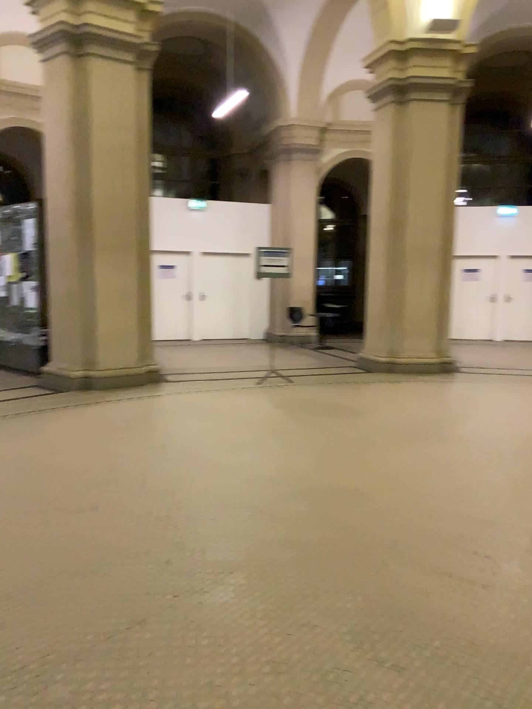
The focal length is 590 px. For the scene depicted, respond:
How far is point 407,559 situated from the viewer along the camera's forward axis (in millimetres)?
2914

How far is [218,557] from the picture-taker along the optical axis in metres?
2.90

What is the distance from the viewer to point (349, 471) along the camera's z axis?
14.0 ft

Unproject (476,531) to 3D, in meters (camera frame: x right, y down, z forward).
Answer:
(1.18, 1.03, 3.28)

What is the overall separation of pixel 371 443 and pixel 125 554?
2575 millimetres

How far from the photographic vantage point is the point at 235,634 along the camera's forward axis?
2273mm

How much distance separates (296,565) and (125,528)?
39.1 inches

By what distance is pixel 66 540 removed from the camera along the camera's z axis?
3.06 metres

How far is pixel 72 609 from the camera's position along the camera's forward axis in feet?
7.95

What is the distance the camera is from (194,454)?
4.59 meters

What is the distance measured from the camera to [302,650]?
219 cm

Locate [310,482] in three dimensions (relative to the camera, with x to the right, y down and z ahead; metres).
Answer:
(0.31, 0.92, 4.01)

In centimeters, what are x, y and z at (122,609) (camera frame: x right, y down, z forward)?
(-59, 109, 243)

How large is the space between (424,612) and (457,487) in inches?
64.6

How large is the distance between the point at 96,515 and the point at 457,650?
2.06m

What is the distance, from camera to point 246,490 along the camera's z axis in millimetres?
3838
